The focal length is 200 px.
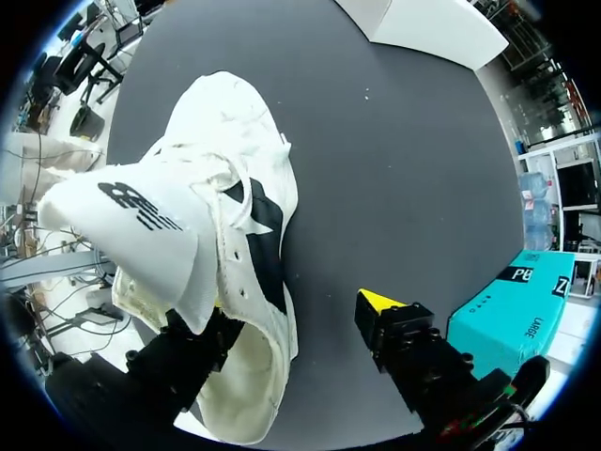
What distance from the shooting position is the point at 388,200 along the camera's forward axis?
0.187 metres

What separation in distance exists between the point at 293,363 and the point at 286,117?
259 millimetres

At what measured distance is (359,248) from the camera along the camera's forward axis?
184 mm

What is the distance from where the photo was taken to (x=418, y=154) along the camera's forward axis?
192 mm

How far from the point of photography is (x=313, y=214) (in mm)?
182

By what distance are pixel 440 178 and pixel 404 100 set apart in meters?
0.109

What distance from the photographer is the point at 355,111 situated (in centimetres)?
18.7

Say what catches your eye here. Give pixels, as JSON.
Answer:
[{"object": "teal shoebox", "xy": [507, 309]}, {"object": "shoe", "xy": [235, 217]}]

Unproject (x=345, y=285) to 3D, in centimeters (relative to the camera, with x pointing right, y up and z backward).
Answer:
(4.2, -6.1, -18.2)

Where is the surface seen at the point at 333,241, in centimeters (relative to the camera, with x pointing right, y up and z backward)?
(2.9, -1.8, -18.2)

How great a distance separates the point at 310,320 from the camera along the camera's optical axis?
17.9 cm

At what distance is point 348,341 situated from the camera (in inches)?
7.14

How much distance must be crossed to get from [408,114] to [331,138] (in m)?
0.112

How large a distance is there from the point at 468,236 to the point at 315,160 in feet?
0.731

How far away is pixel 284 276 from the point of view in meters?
0.179
